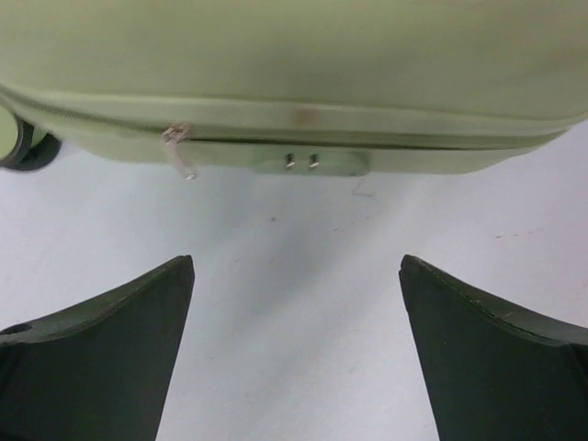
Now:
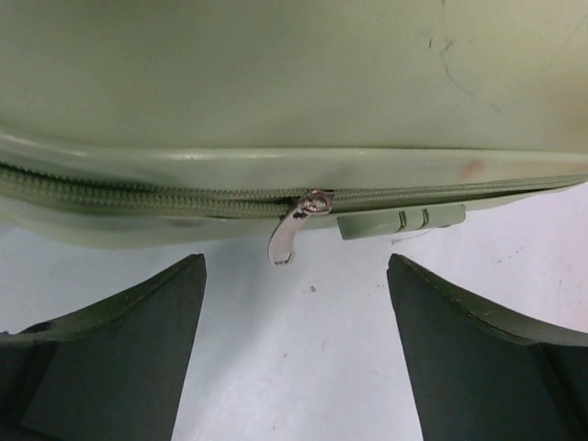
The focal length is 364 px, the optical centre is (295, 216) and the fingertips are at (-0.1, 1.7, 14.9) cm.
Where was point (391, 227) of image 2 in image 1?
[279, 165]
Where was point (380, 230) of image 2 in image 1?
[271, 167]
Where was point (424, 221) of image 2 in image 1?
[311, 164]
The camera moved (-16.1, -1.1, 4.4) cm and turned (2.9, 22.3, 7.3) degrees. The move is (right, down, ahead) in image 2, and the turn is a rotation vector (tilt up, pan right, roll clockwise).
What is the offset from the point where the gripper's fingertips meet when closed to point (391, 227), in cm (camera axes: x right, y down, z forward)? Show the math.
Match in image 1: (279, 165)
Lens distortion: small
Corrected for the turn = (279, 165) rotated by (-2.9, -22.3, -7.3) degrees = (122, 192)
Shift in x = 122 - 391 = -269 px
Pixels from centre = 122 - 295 = -173 px
Depth = (focal length * move right - pixels from centre * move ahead) / shift = (364 * (-16.1) - (-173) * 4.4) / (-269) = (-5860.4 - (-761.2)) / (-269) = -5099.2 / (-269) = 19.0 cm
Right of the camera = (x - centre x) * depth / focal length = (391 - 295) * 19.0 / 364 = 5.0 cm
Down from the camera = (y - centre y) * depth / focal length = (227 - 216) * 19.0 / 364 = 0.6 cm
From the fingertips = (right, down, depth) - fingertips = (5.0, 0.6, 19.0) - (-0.1, 1.7, 14.9) = (5.1, -1.1, 4.1) cm
Would closing now pinch that exact spot? no
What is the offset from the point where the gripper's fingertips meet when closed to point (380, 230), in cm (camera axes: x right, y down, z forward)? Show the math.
Match in image 1: (271, 167)
Lens distortion: small
Corrected for the turn = (271, 167) rotated by (-2.9, -22.3, -7.3) degrees = (112, 195)
Shift in x = 112 - 380 = -268 px
Pixels from centre = 112 - 295 = -183 px
Depth = (focal length * move right - pixels from centre * move ahead) / shift = (364 * (-16.1) - (-183) * 4.4) / (-268) = (-5860.4 - (-805.2)) / (-268) = -5055.2 / (-268) = 18.9 cm
Right of the camera = (x - centre x) * depth / focal length = (380 - 295) * 18.9 / 364 = 4.4 cm
Down from the camera = (y - centre y) * depth / focal length = (230 - 216) * 18.9 / 364 = 0.7 cm
From the fingertips = (right, down, depth) - fingertips = (4.4, 0.7, 18.9) - (-0.1, 1.7, 14.9) = (4.5, -1.0, 4.0) cm
Would closing now pinch that exact spot? no
